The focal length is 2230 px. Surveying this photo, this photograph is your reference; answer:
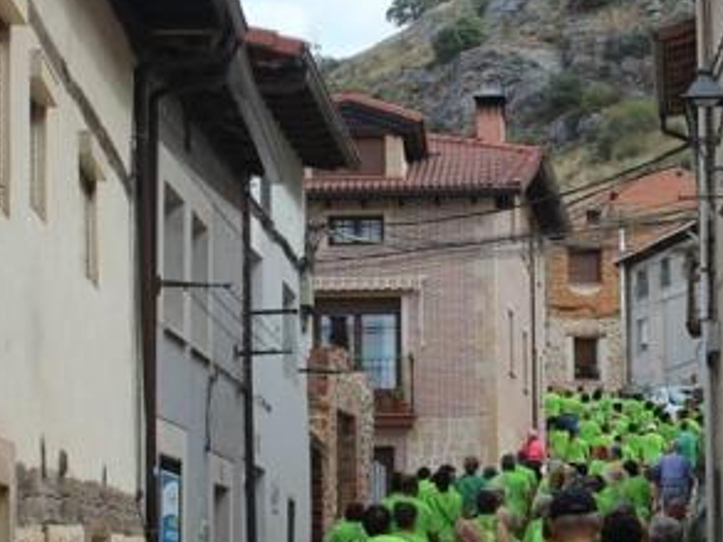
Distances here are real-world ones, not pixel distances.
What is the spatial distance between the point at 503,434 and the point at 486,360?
6.96ft

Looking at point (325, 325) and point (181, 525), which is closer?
point (181, 525)

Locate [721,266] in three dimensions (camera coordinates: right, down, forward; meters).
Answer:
(3.87, -0.06, 23.83)

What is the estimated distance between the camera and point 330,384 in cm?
3168

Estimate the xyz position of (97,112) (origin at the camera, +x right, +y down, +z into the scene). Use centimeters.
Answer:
(-168, -101, 1443)

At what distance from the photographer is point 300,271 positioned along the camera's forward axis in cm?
2883

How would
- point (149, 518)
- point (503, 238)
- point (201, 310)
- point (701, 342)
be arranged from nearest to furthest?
1. point (149, 518)
2. point (201, 310)
3. point (701, 342)
4. point (503, 238)

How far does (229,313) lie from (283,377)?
15.3ft

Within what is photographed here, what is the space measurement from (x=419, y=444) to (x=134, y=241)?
29.9m

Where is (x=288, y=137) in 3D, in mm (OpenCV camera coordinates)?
(-842, -1548, 26024)

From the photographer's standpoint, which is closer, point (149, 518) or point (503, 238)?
point (149, 518)

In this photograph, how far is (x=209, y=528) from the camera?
1993 centimetres

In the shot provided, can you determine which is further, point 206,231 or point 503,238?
point 503,238

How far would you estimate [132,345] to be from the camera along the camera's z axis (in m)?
15.9

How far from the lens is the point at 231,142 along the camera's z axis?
21310 mm

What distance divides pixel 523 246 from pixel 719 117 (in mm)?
24722

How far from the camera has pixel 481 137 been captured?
2126 inches

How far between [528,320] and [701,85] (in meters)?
33.8

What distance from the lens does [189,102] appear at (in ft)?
62.7

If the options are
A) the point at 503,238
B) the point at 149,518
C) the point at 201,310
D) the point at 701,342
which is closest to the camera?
the point at 149,518

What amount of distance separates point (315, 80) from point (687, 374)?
1836 inches

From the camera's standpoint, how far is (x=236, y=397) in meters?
22.3

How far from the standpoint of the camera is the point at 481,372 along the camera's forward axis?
45.3 metres
